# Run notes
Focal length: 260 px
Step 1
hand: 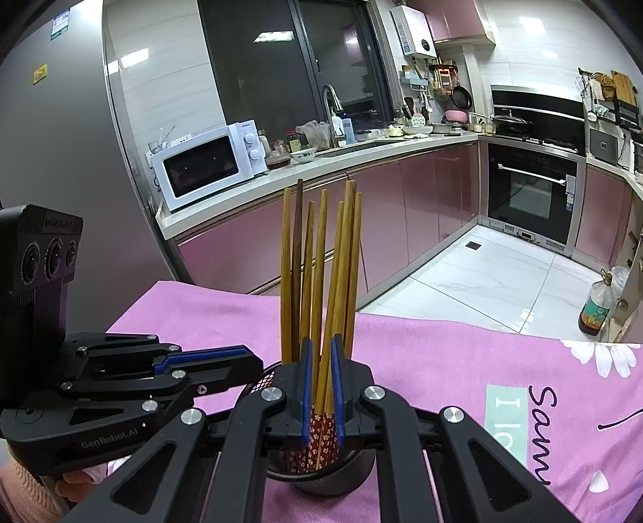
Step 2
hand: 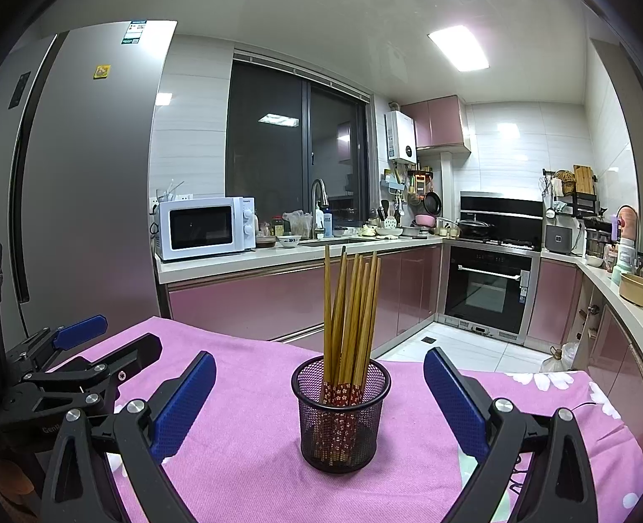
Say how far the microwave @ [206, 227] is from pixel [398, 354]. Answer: 141.6 cm or so.
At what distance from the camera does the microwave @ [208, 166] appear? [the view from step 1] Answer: It's about 85.3 cm away.
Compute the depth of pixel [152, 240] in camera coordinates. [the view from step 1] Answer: Somewhere near 59.6 cm.
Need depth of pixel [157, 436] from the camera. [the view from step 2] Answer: Depth: 5.1 cm.
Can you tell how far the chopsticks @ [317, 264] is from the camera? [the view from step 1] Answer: 14.4 cm or so.
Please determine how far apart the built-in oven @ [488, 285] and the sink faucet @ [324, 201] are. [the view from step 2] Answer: They're about 142.4 cm apart.
